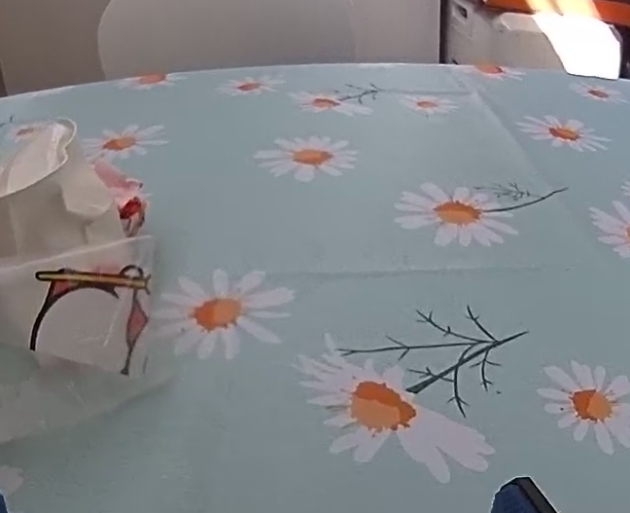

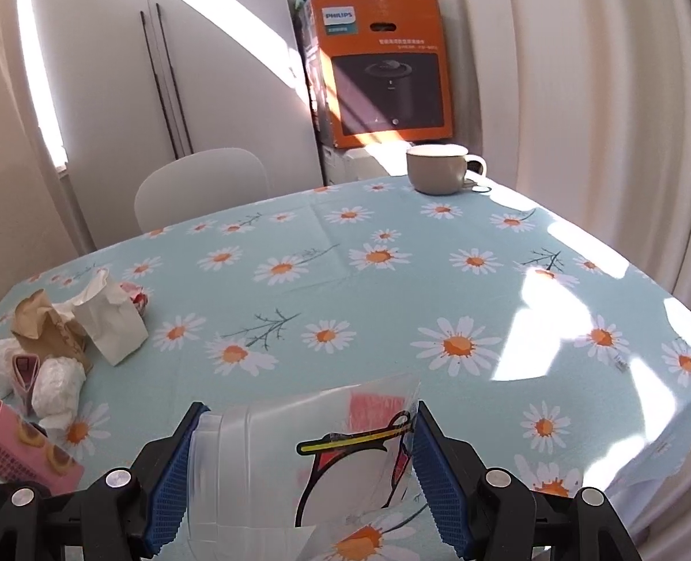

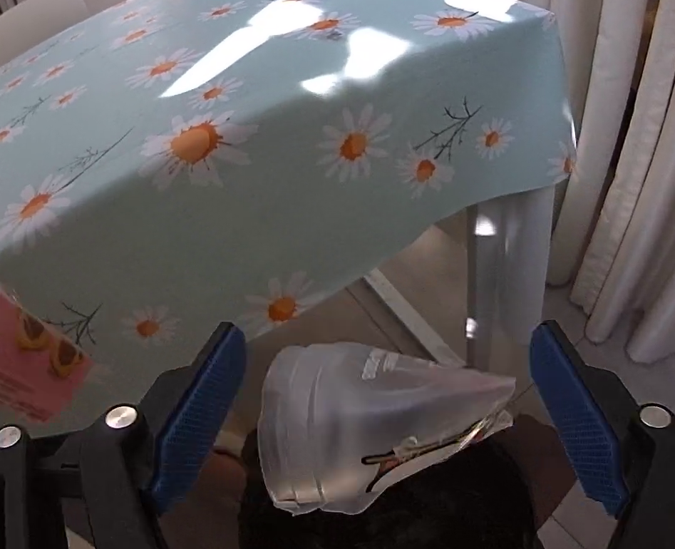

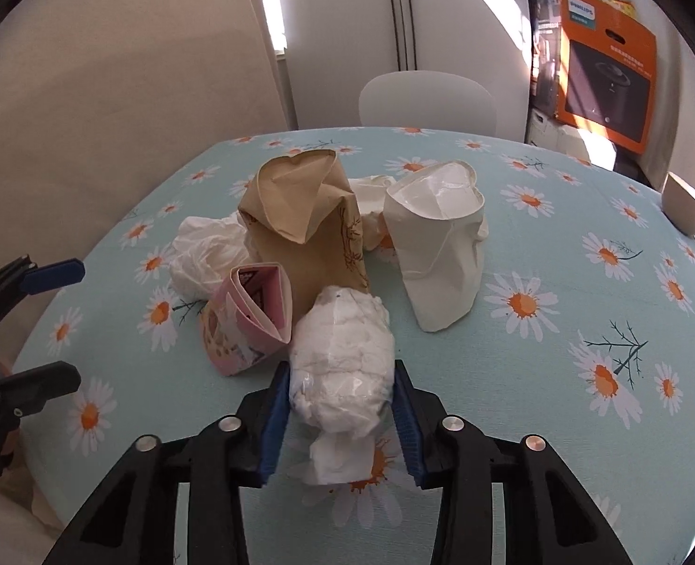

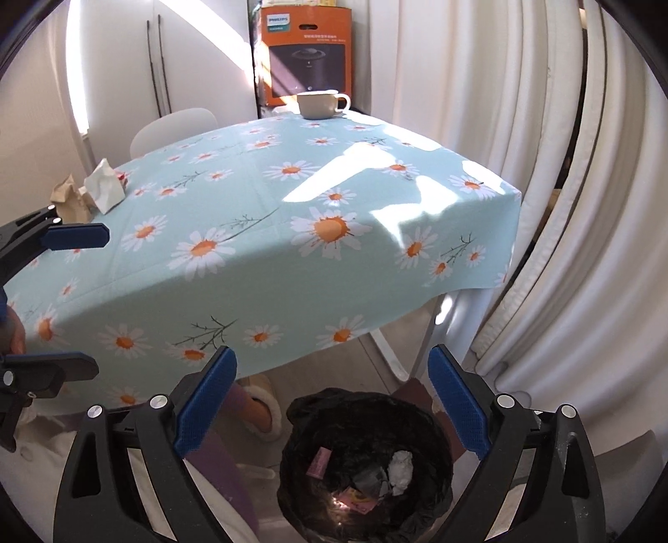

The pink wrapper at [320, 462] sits 38.3 cm from the camera.
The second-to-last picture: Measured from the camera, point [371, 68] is 91.5 cm away.
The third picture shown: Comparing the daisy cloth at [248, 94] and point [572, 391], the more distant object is the daisy cloth at [248, 94].
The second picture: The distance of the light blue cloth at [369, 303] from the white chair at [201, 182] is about 79.6 cm.
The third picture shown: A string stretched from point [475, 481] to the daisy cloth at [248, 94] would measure 40.7 cm.
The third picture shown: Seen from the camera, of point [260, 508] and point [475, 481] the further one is point [475, 481].
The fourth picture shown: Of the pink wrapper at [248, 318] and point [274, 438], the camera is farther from the pink wrapper at [248, 318].
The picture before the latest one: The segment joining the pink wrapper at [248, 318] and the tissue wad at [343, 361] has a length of 4.2 cm.
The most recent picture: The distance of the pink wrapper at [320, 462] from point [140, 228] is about 46.3 cm.
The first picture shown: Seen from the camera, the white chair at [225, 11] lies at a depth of 84.7 cm.
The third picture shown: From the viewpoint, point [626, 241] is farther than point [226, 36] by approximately 33.5 cm.
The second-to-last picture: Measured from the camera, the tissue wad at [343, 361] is 10.3 cm away.
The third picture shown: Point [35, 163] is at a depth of 24.2 cm.
